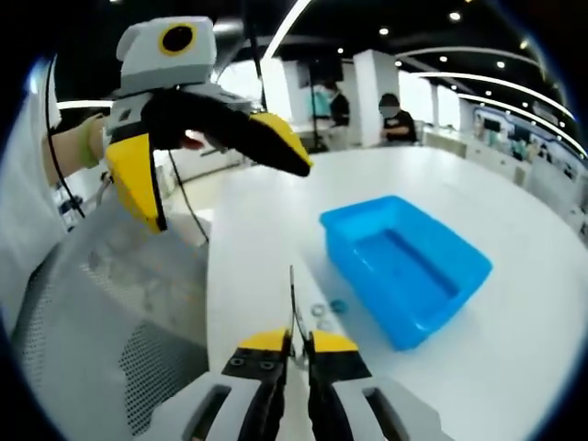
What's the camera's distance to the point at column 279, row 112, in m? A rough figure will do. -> Approximately 3.51m.
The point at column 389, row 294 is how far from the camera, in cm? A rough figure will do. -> Approximately 13cm.
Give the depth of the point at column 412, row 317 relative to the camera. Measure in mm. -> Approximately 104mm.
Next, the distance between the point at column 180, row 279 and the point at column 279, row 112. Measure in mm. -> Approximately 4217mm.
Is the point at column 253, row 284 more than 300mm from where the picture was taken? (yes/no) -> No.
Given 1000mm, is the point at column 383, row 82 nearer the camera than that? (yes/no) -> No.
